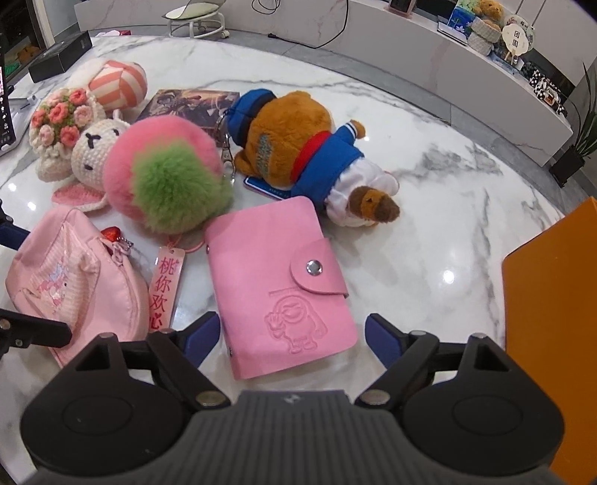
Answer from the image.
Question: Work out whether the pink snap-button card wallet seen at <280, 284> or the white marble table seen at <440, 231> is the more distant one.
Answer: white marble table

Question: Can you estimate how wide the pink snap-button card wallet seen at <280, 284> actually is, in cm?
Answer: 7.7

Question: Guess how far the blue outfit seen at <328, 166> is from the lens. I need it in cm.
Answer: 16.4

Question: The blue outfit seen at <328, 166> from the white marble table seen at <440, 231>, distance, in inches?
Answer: 4.8

